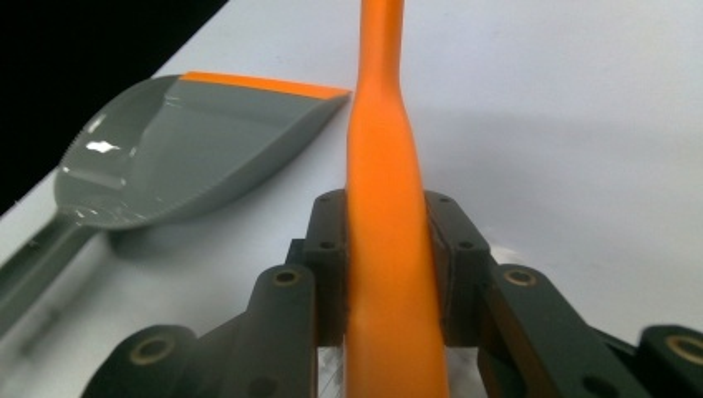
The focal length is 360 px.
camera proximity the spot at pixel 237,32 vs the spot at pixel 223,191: the spot at pixel 223,191
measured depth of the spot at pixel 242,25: 345 mm
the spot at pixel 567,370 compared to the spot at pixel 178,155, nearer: the spot at pixel 567,370
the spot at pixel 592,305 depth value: 123 mm
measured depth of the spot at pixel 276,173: 213 mm
